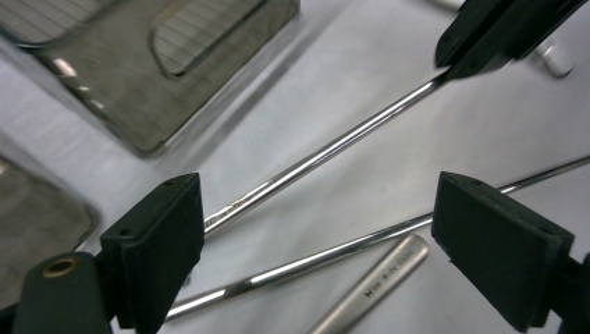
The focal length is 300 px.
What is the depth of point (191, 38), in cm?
19.8
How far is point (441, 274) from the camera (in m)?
0.14
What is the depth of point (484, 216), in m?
0.08
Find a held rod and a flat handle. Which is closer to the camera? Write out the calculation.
Held rod: at (327, 149), depth ≈ 16.4 cm
Flat handle: at (379, 288), depth ≈ 13.1 cm
Depths: 13.1 < 16.4
Closer: flat handle
